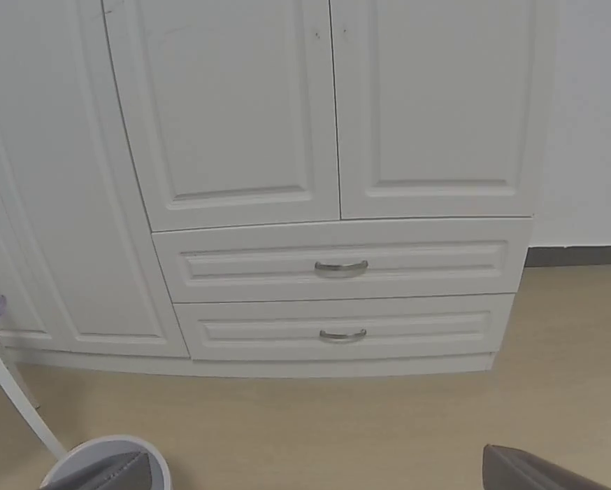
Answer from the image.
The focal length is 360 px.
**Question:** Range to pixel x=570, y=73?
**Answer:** Its depth is about 40 inches.

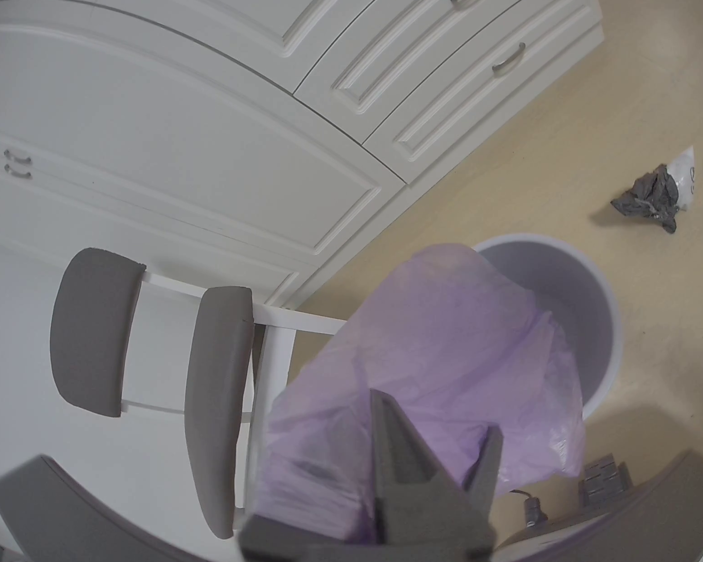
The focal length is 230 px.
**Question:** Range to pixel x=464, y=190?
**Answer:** Its depth is about 22 inches.

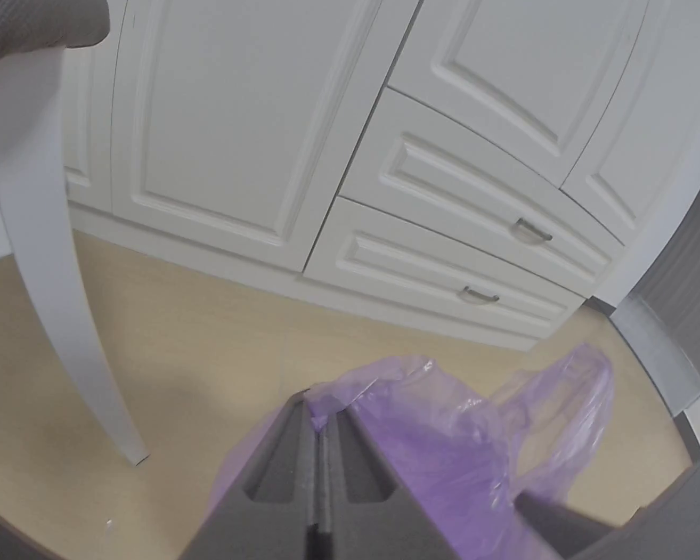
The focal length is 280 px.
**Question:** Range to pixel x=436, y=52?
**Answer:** Its depth is about 12 inches.

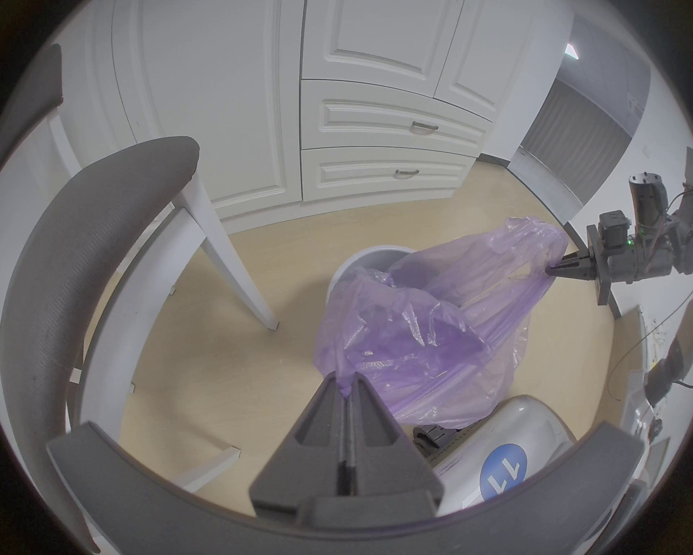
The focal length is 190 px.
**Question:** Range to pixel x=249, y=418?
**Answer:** Its depth is about 13 inches.

